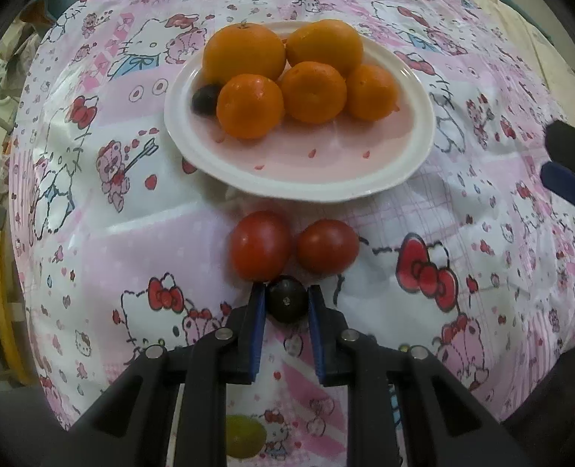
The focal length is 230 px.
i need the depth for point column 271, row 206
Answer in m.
Estimated at 0.131 m.
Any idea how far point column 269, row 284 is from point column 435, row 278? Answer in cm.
roughly 10.5 cm
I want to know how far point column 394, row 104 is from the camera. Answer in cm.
The depth is 12.9 cm.
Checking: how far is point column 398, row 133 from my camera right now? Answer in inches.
Estimated at 5.5 in.
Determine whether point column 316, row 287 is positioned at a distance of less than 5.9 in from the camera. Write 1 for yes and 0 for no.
1
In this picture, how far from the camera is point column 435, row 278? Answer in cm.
It's about 12.5 cm away.
